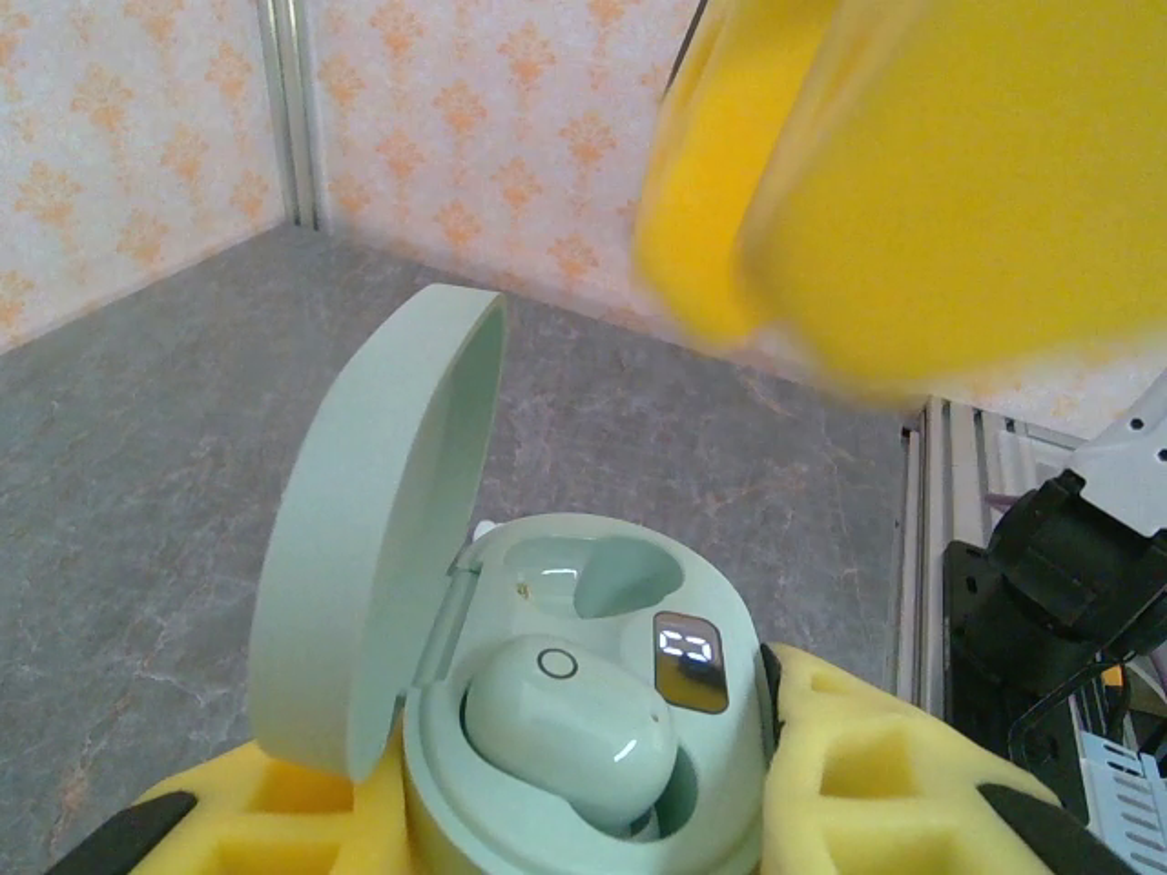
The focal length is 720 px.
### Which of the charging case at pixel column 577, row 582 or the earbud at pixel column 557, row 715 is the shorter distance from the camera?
It looks like the earbud is nearer.

